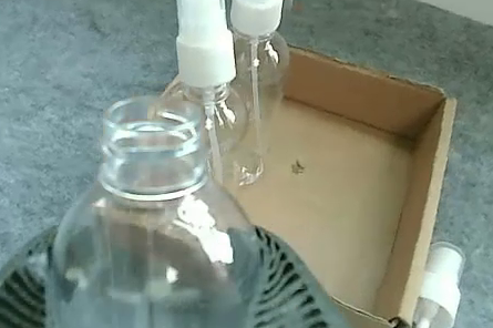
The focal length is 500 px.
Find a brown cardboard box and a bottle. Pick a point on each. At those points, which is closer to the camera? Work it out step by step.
Brown cardboard box: pixel (348, 191), depth ≈ 29.6 cm
Bottle: pixel (205, 42), depth ≈ 18.7 cm
Depths: 18.7 < 29.6
Answer: bottle
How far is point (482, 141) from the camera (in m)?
0.326
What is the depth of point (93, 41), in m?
0.389
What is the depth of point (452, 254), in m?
0.252
